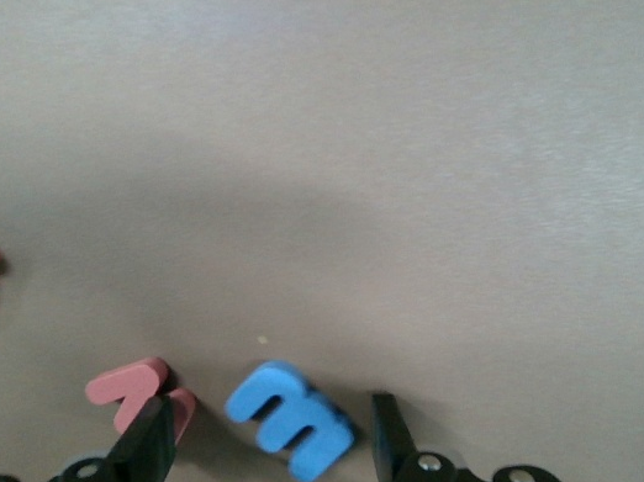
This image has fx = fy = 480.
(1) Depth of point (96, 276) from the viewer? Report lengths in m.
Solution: 0.157 m.
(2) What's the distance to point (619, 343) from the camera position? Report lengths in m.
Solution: 0.145 m.
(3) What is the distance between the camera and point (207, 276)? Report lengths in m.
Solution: 0.154 m.
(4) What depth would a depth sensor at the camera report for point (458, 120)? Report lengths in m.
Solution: 0.143 m.
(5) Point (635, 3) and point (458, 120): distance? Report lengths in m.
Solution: 0.057 m.
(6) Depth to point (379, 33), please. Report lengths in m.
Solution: 0.142 m.
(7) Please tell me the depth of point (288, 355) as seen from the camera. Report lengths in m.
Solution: 0.154 m.
